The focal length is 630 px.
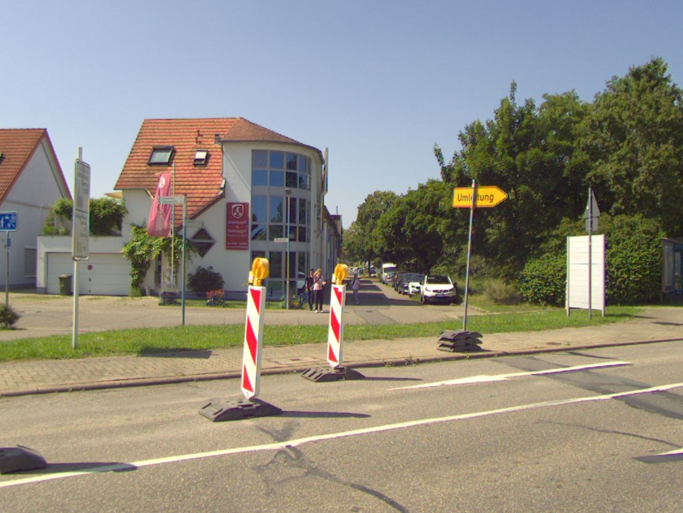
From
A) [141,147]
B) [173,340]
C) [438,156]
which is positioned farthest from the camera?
[141,147]

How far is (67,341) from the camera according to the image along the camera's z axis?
10.3 m

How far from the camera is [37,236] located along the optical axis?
108ft

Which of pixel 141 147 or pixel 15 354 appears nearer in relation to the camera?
pixel 15 354

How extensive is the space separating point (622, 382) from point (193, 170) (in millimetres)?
28115

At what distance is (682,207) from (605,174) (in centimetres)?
743

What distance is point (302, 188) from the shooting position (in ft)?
114

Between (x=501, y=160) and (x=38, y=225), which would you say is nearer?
(x=501, y=160)

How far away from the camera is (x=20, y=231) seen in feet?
120

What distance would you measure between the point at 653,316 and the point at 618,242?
8.82m

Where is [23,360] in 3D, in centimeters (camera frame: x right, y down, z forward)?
(-461, 145, 864)

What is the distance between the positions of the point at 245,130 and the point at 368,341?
78.8ft

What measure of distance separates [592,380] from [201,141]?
30107mm

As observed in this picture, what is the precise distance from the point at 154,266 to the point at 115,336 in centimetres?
2265

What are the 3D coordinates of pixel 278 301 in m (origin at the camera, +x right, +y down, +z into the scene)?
(-2.87, 1.94, 27.96)

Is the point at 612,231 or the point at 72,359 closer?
the point at 72,359

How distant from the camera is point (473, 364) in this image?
10052 mm

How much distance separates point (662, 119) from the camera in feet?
91.3

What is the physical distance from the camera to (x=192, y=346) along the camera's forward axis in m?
10.4

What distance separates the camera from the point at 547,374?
9.03 metres

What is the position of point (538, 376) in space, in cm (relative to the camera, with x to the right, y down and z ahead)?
(257, 153, 869)

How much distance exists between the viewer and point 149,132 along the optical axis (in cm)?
3616

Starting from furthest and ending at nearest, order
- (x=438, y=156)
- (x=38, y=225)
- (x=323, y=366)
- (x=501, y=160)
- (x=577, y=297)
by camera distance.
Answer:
(x=38, y=225)
(x=438, y=156)
(x=501, y=160)
(x=577, y=297)
(x=323, y=366)
